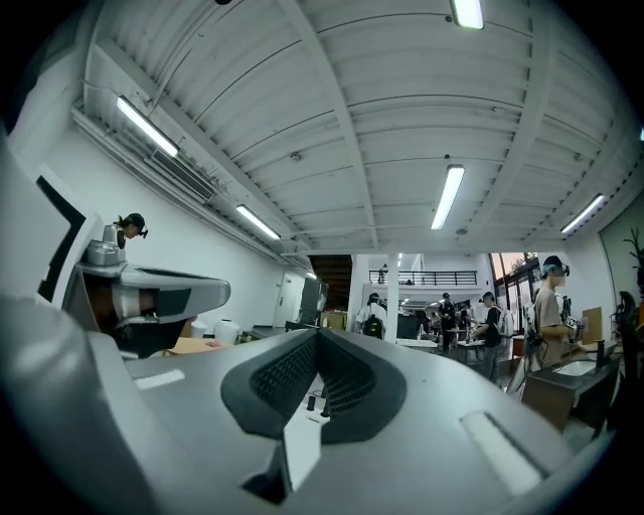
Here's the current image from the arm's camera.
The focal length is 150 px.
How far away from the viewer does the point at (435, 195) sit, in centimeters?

It's about 183.1 centimeters away.

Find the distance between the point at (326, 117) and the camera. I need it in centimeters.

Looks like 121.5 centimeters.

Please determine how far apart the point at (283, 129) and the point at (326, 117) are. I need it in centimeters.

That's roughly 50.2 centimeters.

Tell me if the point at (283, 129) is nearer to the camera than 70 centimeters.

no

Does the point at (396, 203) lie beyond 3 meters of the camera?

no

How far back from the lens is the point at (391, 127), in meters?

I'd say 1.175 meters.

